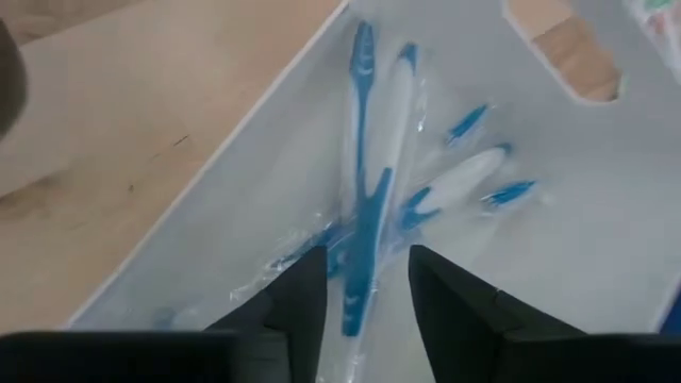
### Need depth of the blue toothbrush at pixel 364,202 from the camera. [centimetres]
14.7 centimetres.

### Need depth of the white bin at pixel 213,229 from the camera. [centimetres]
14.5 centimetres.

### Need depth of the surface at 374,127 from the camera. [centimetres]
15.7 centimetres.

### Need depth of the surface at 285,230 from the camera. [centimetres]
15.4 centimetres.

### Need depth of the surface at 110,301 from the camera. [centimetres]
13.4 centimetres.

